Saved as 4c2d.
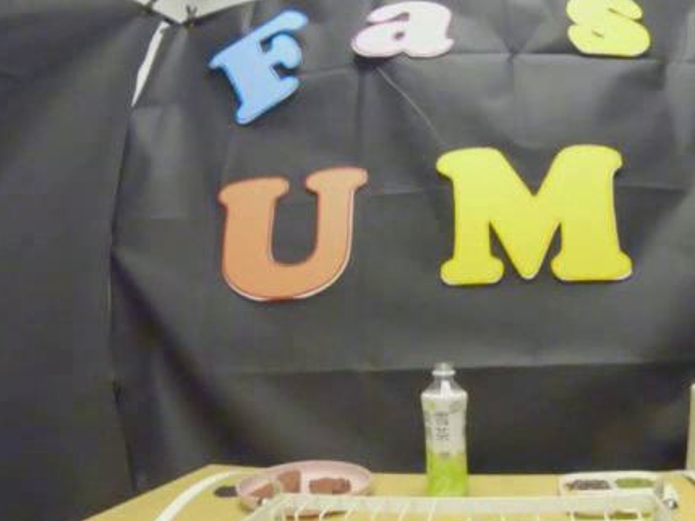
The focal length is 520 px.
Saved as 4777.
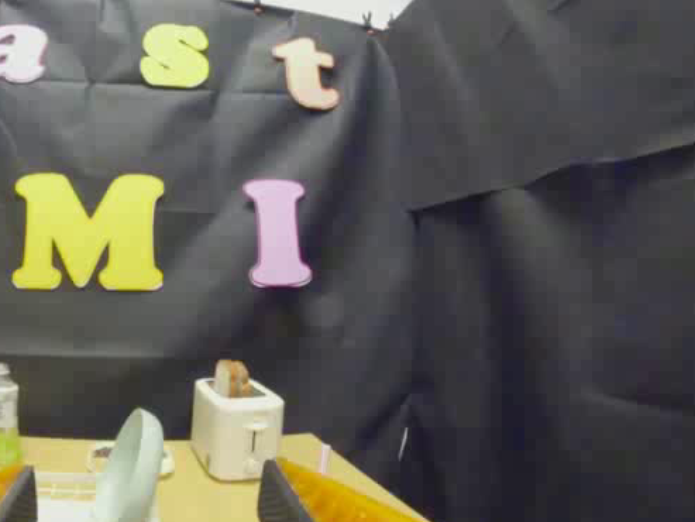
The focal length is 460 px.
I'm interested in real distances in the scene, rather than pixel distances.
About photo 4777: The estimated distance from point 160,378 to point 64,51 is 101.6 cm.
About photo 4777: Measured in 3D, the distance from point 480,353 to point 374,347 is 30.9 cm.
